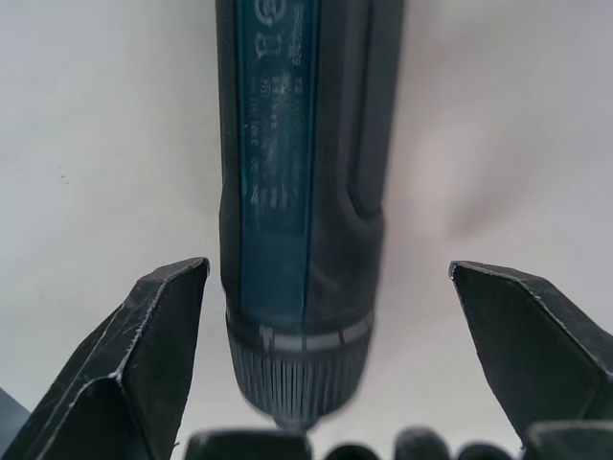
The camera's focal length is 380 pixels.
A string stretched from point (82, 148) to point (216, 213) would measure 4.3 cm.
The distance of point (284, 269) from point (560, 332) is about 5.1 cm.
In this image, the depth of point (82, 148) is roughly 10.4 cm.
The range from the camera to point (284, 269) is 7.7 cm.
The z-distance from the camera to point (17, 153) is 10.8 cm.
